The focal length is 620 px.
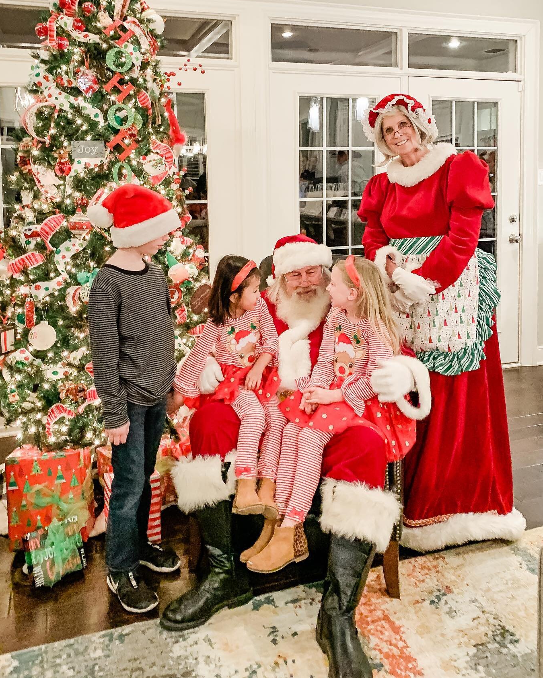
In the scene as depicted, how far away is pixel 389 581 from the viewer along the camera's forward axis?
2012 millimetres

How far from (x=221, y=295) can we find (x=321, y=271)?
1.28 ft

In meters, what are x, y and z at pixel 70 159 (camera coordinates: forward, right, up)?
(2.53, -0.83, 0.74)

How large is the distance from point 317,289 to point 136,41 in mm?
1324

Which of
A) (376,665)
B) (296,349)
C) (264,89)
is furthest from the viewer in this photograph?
(264,89)

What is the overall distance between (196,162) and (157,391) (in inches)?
94.2

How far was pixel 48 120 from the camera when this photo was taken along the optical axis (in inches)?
98.6

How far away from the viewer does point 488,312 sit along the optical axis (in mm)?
2299

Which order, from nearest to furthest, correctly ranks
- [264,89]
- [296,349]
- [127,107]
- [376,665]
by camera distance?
1. [376,665]
2. [296,349]
3. [127,107]
4. [264,89]

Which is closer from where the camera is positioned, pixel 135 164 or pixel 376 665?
pixel 376 665

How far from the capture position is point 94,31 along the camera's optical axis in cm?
250

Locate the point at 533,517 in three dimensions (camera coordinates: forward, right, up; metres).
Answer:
(2.55, 1.07, -0.73)

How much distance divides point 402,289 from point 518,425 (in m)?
1.85

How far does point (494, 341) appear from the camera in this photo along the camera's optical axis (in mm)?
2349

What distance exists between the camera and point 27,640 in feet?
6.03

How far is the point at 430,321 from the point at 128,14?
1.77m

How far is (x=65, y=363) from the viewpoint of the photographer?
259cm

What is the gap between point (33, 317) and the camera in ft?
8.40

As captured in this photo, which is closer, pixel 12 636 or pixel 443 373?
pixel 12 636

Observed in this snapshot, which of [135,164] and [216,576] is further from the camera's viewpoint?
[135,164]

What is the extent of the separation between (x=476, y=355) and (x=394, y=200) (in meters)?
0.65

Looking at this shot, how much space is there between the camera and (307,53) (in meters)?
4.11

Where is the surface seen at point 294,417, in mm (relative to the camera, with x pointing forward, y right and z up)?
(1981, 72, -251)
